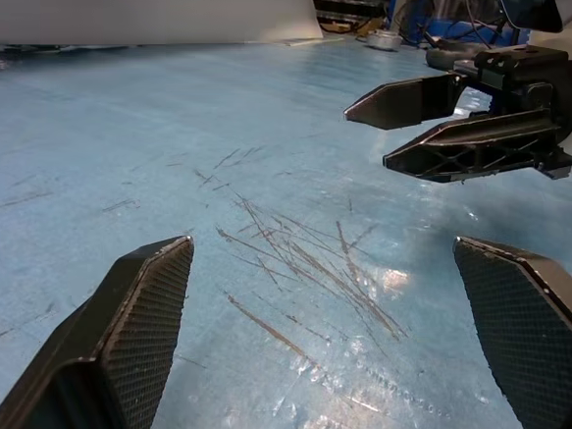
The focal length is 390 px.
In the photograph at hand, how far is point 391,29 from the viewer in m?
1.147

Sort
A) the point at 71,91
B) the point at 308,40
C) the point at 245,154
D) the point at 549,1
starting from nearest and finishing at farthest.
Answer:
the point at 549,1
the point at 245,154
the point at 71,91
the point at 308,40

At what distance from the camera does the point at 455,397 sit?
0.129 metres

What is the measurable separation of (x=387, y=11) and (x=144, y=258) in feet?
4.295

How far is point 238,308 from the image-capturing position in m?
0.154

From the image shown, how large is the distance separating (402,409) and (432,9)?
126.3 centimetres

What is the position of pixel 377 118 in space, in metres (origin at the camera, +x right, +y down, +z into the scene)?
(0.057, -0.059, 0.239)

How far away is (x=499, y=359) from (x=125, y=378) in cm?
7.7

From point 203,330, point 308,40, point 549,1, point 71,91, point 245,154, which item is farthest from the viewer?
point 308,40

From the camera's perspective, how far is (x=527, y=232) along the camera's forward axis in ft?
0.774

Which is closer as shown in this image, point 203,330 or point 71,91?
point 203,330

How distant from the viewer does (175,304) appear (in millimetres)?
91

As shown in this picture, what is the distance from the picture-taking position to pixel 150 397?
0.075 metres

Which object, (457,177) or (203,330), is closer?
(203,330)

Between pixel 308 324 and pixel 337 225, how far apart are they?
8.1cm

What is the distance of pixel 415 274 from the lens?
18.7 centimetres

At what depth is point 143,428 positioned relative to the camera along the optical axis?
0.072 m

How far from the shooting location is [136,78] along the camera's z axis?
0.468 metres

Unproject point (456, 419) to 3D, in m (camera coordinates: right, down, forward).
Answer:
(0.055, 0.066, 0.121)

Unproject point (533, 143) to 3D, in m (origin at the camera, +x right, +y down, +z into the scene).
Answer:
(0.119, -0.034, 0.182)

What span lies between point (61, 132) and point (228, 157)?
131 mm

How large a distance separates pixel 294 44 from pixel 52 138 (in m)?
0.734
